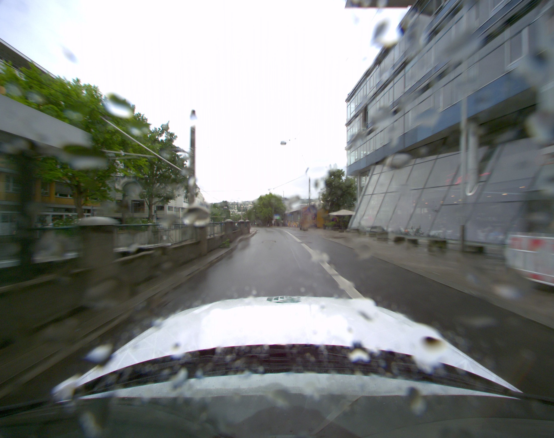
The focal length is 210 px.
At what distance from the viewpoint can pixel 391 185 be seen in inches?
880

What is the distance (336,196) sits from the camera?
39.1 meters

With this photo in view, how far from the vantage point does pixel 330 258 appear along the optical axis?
7707 millimetres

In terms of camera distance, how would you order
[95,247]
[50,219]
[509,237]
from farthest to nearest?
[50,219] → [509,237] → [95,247]

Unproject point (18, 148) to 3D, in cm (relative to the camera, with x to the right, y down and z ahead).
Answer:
(-347, -90, 274)

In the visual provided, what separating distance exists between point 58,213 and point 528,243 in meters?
42.2

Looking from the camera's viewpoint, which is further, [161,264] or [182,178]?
[182,178]

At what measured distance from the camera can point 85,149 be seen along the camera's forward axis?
3.48 metres

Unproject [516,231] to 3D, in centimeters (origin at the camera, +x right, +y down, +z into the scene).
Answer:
(513, 29, 452)

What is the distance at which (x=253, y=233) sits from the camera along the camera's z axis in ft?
71.0

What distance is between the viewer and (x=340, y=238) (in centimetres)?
1484

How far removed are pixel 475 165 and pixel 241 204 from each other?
1738 cm

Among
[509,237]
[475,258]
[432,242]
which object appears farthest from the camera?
[432,242]

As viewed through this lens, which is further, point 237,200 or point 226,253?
point 237,200

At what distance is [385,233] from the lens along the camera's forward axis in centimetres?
1532

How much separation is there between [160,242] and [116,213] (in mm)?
54430

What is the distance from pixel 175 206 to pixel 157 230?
58.8 metres

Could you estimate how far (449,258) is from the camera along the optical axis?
287 inches

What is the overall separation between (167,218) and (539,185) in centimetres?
5741

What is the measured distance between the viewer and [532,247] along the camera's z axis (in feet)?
13.9

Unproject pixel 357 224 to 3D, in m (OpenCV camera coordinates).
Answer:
(8.72, 0.72, 23.65)

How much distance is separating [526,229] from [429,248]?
246 inches

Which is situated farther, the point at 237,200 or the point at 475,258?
the point at 237,200
